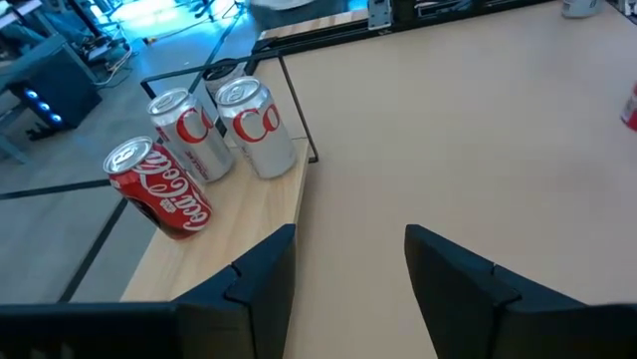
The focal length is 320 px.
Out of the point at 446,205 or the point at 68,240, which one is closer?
the point at 446,205

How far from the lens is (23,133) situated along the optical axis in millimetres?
3083

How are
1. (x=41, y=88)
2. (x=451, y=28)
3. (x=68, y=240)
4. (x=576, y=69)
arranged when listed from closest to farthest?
1. (x=576, y=69)
2. (x=451, y=28)
3. (x=68, y=240)
4. (x=41, y=88)

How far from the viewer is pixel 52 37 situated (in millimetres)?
2924

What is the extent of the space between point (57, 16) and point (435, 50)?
13.327ft

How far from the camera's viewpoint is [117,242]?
1695 mm

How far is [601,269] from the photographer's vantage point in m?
0.299

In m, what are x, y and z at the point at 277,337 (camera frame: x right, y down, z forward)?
(-0.011, 0.038, 0.079)

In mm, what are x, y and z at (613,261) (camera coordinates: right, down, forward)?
(277, 75, 302)

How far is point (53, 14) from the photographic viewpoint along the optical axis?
3141 mm

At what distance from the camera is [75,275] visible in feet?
5.091

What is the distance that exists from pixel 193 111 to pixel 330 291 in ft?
0.888

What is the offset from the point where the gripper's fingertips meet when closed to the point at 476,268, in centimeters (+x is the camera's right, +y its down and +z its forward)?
(2.5, 0.0, -3.8)

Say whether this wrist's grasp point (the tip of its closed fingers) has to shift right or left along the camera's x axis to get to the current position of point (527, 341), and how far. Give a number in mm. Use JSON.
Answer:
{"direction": "right", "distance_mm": 24}

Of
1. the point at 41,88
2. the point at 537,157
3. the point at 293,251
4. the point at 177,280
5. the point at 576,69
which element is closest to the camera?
the point at 293,251

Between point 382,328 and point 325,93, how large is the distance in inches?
18.36

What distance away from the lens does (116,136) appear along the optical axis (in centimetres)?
255.1

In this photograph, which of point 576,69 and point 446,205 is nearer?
point 446,205

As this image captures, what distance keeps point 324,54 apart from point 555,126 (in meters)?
0.500

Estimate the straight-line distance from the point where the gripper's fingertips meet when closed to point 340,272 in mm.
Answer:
272

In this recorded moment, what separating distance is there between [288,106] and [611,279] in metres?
0.544

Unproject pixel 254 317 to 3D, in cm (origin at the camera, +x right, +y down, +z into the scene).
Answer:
(-1.3, 2.5, 6.0)

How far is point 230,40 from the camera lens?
3.114m

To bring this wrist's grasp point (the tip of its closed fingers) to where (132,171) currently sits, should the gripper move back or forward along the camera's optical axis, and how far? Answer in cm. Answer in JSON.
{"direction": "forward", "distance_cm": 20.9}

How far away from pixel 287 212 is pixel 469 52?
0.478m

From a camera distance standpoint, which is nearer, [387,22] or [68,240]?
[387,22]

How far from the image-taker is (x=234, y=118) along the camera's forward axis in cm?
36.1
